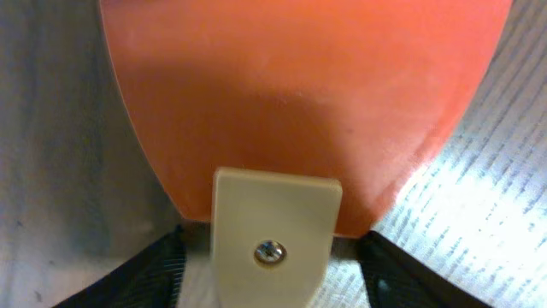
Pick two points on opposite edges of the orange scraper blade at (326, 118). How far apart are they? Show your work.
Actual size ~ 9.5 cm
Opposite edges: (131, 118), (459, 118)
Size in pixels = 459 - 131 = 328 px
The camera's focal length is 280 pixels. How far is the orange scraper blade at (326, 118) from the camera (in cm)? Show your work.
Distance = focal length * actual size / size in pixels = 280 * 9.5 / 328 = 8.1 cm
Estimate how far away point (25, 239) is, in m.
0.099
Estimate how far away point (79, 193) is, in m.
0.094
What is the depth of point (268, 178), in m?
0.074
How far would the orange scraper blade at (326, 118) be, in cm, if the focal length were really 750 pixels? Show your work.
Distance = focal length * actual size / size in pixels = 750 * 9.5 / 328 = 21.7 cm
